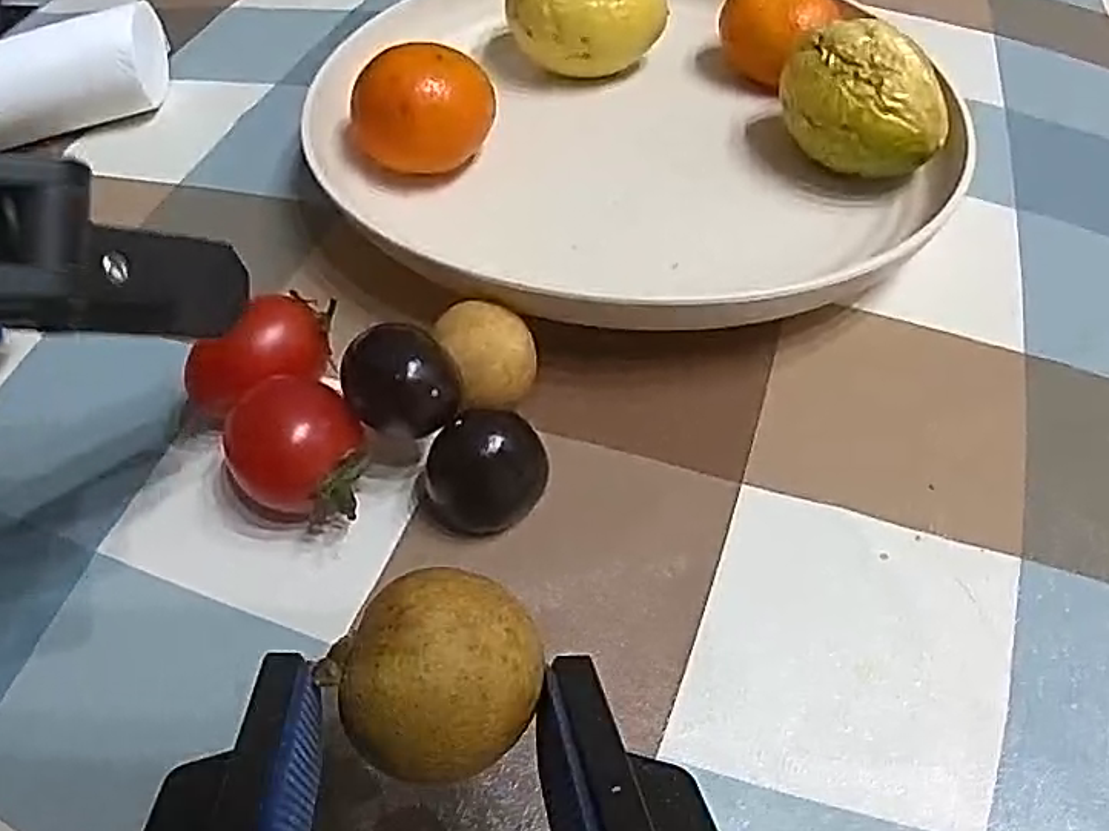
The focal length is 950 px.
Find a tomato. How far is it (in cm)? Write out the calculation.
Position in the image: (291, 440)
Endpoints: (223, 448), (364, 448)
Span in pixels = 364 - 223 = 141 px
Real span: about 3.0 cm
Distance = focal length * real span / span in pixels = 950 * 3.0 / 141 = 20.2 cm
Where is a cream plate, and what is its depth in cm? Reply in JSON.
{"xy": [658, 197], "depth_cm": 25.6}
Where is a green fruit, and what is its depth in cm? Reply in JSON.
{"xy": [862, 92], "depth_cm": 22.0}
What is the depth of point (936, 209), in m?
0.220
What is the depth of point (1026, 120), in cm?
27.0
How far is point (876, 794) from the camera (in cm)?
15.2
